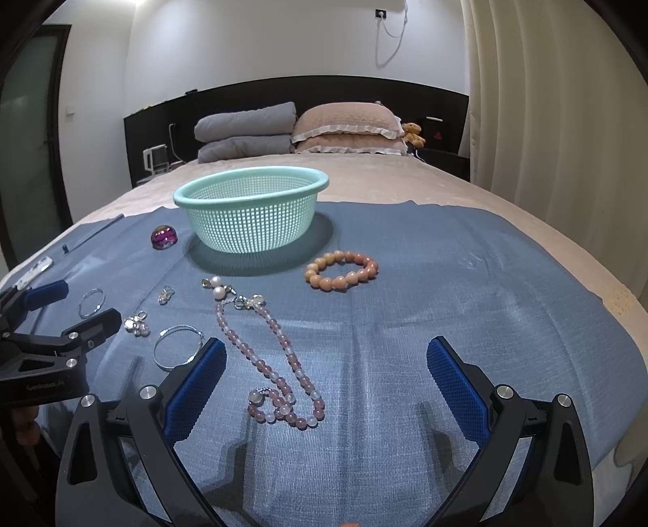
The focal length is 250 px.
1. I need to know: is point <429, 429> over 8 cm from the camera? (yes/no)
Yes
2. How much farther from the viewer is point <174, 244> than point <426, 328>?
Roughly 13.6 cm
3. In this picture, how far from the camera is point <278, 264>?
Roughly 26.9 cm
